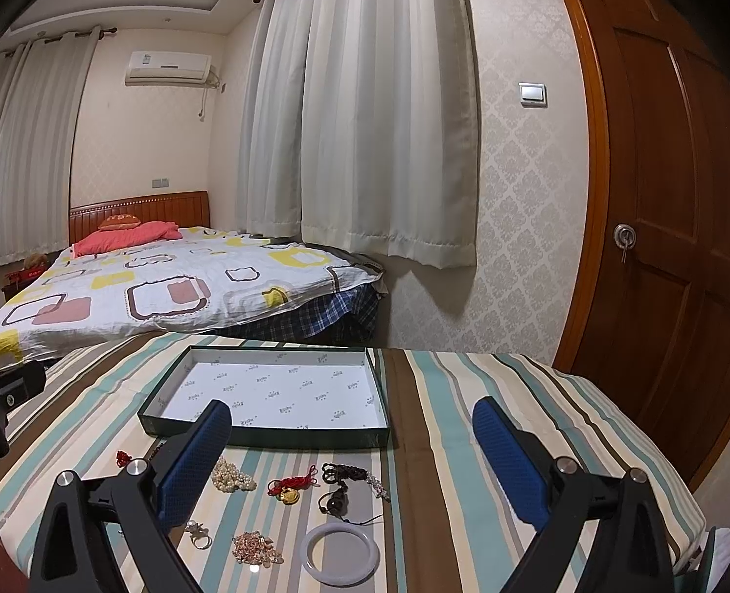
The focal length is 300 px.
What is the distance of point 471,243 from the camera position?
0.91 m

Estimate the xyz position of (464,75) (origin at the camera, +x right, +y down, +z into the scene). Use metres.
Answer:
(0.332, -0.729, 0.742)

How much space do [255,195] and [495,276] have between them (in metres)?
1.33

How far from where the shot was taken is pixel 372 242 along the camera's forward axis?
109.3 centimetres

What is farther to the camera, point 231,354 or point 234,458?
point 231,354

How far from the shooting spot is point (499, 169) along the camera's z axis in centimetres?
80.5

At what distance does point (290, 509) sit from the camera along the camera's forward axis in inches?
9.32

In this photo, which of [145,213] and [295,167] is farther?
[145,213]

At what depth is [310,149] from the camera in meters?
1.21

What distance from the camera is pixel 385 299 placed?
1.22 meters

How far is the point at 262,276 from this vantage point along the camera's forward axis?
966 mm

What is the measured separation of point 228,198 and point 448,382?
2.37 metres

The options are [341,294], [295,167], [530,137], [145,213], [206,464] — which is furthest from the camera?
[145,213]

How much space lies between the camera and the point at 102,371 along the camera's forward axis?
396mm

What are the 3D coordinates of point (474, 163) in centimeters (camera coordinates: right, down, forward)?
(34.6, -42.2, 83.6)

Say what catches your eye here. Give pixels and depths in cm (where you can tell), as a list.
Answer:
- pale bangle (338, 552)
- dark corded pendant (340, 489): 26.3 cm

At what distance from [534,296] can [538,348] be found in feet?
0.53

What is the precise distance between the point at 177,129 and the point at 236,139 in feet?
2.58
